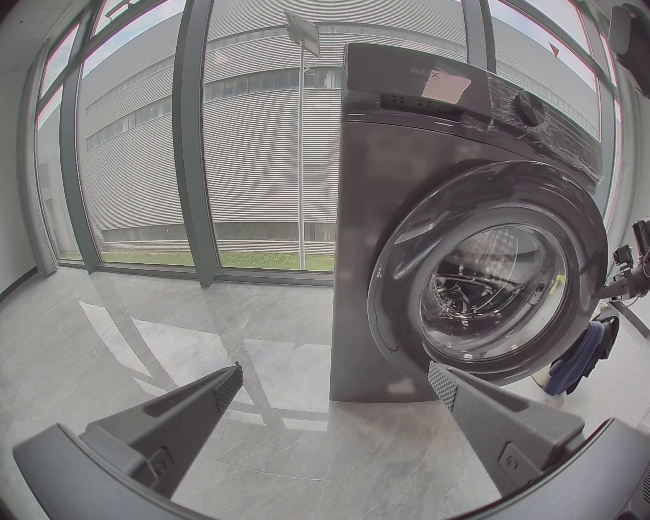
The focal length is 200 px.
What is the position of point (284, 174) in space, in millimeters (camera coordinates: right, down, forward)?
(-209, -435, 978)

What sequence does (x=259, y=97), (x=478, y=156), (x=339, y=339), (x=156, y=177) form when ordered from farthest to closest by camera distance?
(x=156, y=177)
(x=259, y=97)
(x=339, y=339)
(x=478, y=156)

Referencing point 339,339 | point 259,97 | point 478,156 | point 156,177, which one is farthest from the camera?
point 156,177

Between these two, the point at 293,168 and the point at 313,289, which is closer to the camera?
the point at 293,168

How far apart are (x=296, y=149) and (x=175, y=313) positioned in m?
1.04

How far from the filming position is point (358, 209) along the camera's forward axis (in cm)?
29.3

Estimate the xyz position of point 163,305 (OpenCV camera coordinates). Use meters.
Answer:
(-0.910, 0.250, 0.938)

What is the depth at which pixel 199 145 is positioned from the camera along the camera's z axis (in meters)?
0.90

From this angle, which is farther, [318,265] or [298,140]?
[318,265]

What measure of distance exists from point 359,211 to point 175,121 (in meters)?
1.09

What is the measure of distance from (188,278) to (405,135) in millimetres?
1445

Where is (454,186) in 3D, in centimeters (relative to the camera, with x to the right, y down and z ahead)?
(18.8, -10.9, 25.1)

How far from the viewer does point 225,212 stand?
1.09 metres

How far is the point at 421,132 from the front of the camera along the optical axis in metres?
0.23

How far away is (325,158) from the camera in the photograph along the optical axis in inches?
36.47

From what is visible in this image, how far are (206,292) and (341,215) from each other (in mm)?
1102

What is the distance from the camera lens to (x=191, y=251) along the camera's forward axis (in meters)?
1.04

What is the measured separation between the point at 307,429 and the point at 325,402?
103mm

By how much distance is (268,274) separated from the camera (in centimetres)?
119.5

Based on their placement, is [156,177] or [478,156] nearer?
[478,156]

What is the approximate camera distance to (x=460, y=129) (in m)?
0.22

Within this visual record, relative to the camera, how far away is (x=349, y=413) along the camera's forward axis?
0.52m

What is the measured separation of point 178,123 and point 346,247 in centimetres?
108.3
